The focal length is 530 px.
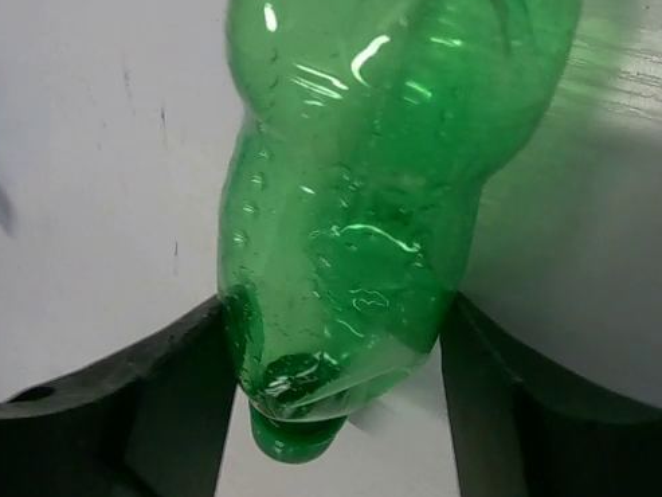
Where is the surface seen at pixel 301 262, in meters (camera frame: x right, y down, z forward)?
(-0.006, 0.003, 0.115)

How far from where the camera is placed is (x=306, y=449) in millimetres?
151

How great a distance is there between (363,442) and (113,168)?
6.19 inches

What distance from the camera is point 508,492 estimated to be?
0.242 feet

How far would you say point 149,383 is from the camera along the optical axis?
8.5 centimetres

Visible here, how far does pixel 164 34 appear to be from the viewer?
0.189 meters

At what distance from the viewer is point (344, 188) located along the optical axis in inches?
4.22

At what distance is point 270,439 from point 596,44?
127mm

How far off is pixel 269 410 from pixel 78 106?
17.9 cm

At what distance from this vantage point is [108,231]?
0.257 m

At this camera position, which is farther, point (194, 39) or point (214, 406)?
point (194, 39)

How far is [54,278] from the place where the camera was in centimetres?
31.2

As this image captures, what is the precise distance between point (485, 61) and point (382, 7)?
2.1 cm

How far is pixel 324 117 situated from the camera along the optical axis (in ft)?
0.330

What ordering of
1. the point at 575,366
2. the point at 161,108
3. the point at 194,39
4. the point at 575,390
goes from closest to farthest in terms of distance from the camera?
the point at 575,390 → the point at 575,366 → the point at 194,39 → the point at 161,108

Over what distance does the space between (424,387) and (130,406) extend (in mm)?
107

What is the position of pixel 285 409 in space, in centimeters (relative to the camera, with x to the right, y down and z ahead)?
(-1.1, 3.8, 12.7)

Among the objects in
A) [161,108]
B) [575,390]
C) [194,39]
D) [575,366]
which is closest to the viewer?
[575,390]

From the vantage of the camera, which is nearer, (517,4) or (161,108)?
(517,4)

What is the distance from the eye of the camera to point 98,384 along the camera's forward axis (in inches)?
3.26

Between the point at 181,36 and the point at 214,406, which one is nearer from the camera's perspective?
the point at 214,406

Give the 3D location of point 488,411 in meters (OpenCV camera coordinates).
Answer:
(0.026, 0.027, 0.085)

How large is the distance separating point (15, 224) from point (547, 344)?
12.24 inches
